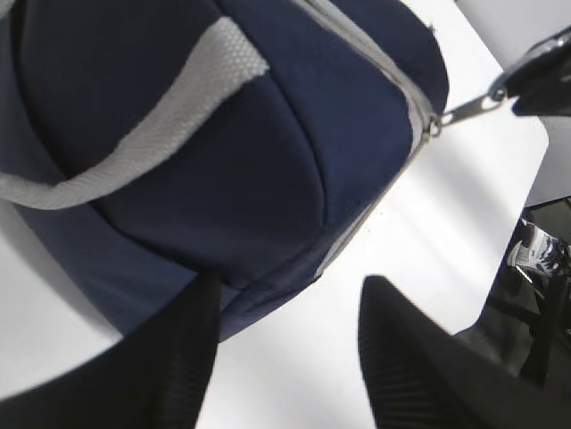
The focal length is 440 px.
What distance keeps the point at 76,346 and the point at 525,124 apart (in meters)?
0.614

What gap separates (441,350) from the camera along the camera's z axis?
0.080m

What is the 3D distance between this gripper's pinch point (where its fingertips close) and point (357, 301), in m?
0.295

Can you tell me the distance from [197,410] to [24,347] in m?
0.229

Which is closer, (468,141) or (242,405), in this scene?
(242,405)

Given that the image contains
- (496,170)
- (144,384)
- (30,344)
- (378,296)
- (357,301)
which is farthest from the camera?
(496,170)

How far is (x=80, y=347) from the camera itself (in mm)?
288

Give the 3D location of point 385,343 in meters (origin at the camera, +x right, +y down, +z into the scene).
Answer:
(0.022, 0.031, 0.096)

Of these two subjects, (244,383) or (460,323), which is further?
(460,323)

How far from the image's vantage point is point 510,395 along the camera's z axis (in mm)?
65

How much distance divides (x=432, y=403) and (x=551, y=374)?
1.723ft

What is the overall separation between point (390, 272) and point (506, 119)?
12.59 inches

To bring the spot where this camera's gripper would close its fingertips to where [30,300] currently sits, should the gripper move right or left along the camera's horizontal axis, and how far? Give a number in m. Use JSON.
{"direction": "left", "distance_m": 0.164}

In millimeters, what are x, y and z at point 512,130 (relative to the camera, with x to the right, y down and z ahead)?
(309, -95, 604)

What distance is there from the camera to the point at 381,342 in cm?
9.9

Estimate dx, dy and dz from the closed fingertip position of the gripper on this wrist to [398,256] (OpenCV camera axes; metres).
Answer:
(0.111, 0.025, 0.321)

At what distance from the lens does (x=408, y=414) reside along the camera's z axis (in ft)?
0.268

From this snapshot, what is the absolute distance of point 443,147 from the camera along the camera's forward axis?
52.4cm

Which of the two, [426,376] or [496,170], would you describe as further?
[496,170]

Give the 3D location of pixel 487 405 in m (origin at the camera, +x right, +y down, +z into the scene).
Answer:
(0.028, 0.029, 0.062)

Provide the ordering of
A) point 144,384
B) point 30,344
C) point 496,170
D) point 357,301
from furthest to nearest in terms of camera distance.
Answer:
point 496,170 > point 357,301 > point 30,344 > point 144,384

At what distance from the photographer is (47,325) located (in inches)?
11.12

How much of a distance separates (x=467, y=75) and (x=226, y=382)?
19.41 inches

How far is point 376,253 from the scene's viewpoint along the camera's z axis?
0.428 meters

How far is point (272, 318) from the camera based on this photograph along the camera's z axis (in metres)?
0.357

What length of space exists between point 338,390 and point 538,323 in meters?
0.308

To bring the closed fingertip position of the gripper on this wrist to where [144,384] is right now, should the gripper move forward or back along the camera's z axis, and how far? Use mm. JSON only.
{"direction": "back", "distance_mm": 55}
